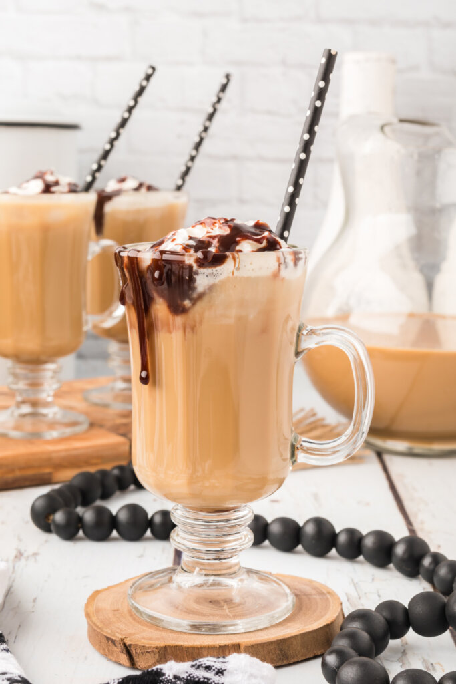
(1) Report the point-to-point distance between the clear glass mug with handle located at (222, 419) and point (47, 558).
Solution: 5 inches.
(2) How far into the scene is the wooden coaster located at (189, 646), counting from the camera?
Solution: 20 inches.
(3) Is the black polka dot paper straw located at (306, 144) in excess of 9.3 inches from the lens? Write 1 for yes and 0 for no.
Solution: 1
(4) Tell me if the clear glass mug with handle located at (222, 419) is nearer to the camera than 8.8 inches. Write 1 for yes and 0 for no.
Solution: 0
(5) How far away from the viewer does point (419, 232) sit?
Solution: 31 inches.
